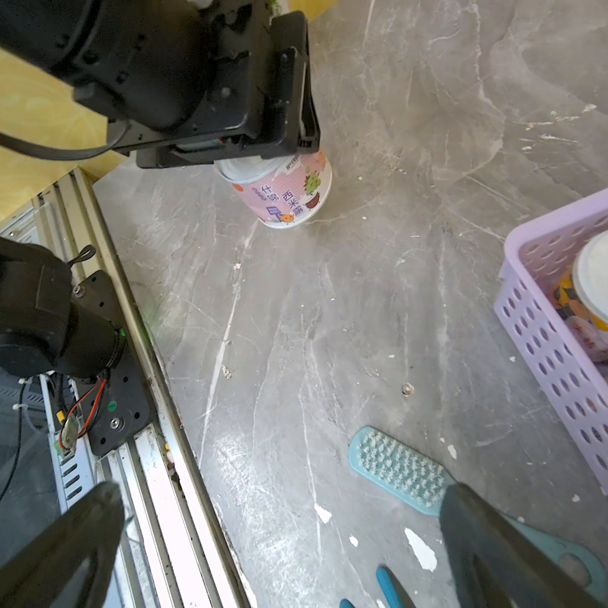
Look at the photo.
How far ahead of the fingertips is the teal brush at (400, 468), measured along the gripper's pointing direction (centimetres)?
11.4cm or so.
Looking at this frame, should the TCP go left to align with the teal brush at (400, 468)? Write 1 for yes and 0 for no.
0
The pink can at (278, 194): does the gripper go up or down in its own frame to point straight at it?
Shift up.
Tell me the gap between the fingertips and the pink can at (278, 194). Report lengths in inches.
The pink can at (278, 194) is 8.1in away.
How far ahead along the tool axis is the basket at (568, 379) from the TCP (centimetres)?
That'd be 10.9cm.
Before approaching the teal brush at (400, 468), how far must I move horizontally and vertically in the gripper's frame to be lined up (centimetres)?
Shift 9.2cm right and 12.4cm down.
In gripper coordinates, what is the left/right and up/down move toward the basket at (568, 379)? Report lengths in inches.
The gripper should go 7.1in right and 1.7in down.
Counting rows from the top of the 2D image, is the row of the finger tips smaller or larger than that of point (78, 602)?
The row number is smaller for the finger tips.
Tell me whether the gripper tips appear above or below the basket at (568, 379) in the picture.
The gripper tips appear below the basket at (568, 379) in the picture.
